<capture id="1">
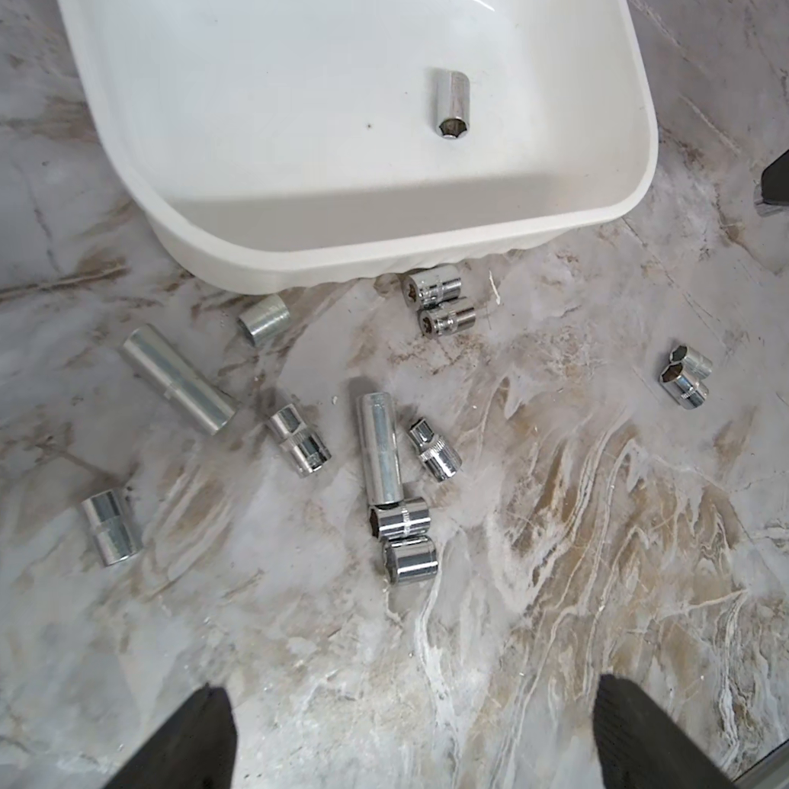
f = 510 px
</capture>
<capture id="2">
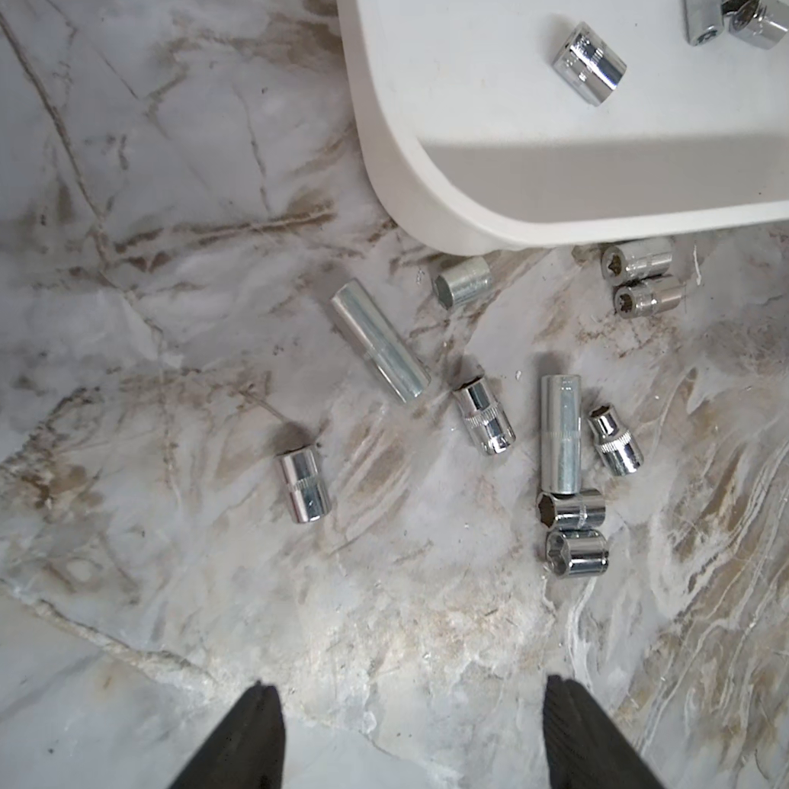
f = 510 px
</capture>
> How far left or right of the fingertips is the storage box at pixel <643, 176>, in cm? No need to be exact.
10 right
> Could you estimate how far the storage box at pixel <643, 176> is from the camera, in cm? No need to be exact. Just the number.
23
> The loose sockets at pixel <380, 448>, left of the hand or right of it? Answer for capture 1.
left
